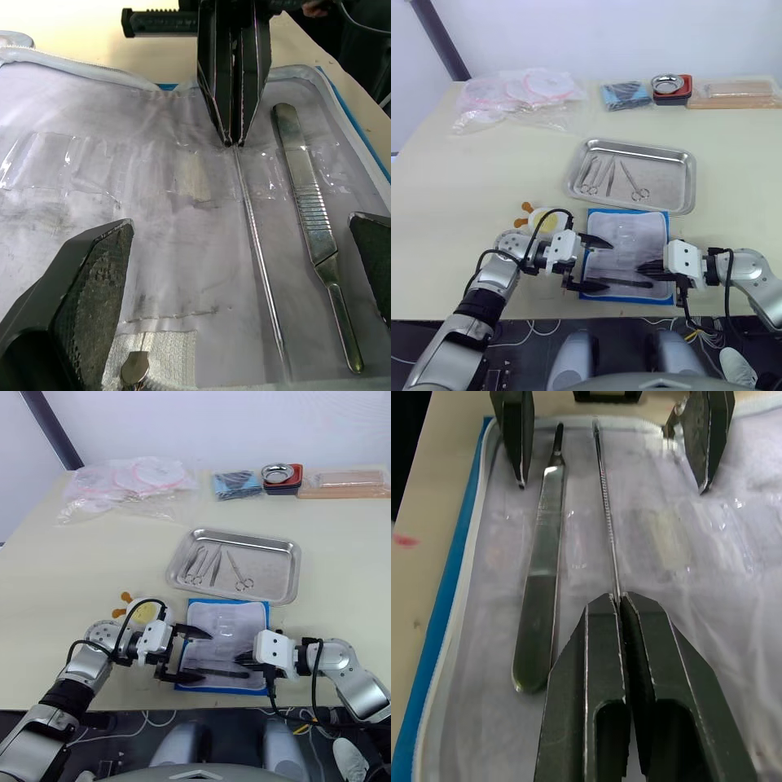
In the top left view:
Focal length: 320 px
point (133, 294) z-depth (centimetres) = 8.7
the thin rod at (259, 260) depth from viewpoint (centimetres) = 9.2
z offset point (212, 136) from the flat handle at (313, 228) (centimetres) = 3.5
